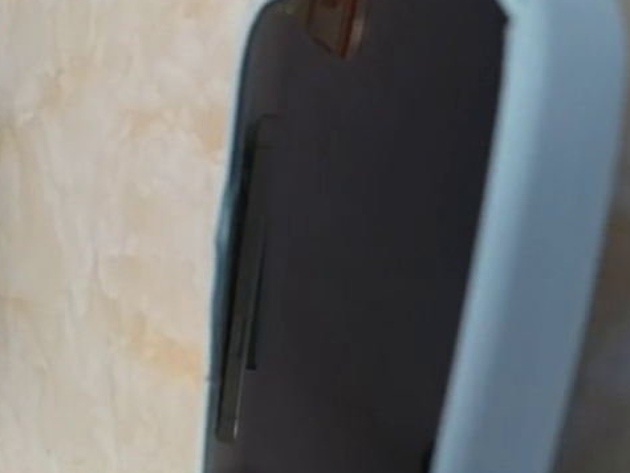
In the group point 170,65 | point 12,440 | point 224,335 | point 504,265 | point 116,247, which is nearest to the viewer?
point 504,265

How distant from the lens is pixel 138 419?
0.161 metres

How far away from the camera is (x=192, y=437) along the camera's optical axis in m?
0.144

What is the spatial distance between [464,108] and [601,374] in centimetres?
3.8

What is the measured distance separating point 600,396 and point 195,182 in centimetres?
9.0

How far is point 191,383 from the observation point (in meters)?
0.143

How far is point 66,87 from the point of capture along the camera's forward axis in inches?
7.18

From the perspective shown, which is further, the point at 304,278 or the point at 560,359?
the point at 304,278

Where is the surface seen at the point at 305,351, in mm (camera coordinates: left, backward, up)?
(1, -96, -16)

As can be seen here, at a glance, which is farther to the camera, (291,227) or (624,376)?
(291,227)

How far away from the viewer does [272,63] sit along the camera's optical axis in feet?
0.337

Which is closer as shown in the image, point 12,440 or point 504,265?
point 504,265

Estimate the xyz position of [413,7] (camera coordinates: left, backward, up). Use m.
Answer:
(-0.011, -0.075, 0.026)

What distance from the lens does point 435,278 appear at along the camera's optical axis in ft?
0.233

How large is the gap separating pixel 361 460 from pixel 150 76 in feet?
0.337

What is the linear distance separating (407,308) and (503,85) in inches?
1.06

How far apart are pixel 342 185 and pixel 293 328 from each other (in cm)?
2.4

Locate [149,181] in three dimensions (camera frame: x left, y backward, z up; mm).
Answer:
(38, -151, 12)

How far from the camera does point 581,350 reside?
0.268 feet

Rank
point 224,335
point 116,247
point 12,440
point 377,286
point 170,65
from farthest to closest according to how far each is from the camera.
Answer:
point 12,440, point 116,247, point 170,65, point 224,335, point 377,286

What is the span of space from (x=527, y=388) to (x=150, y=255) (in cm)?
10.8

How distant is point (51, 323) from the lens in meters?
0.197

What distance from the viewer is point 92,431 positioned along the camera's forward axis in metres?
0.180
